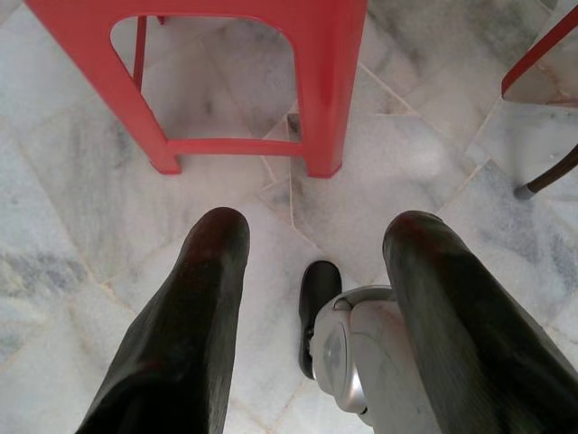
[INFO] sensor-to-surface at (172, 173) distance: 65.3 cm
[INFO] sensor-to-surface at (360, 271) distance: 64.8 cm
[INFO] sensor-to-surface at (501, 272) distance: 64.8 cm
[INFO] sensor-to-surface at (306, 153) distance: 54.2 cm
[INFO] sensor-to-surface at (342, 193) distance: 66.2 cm
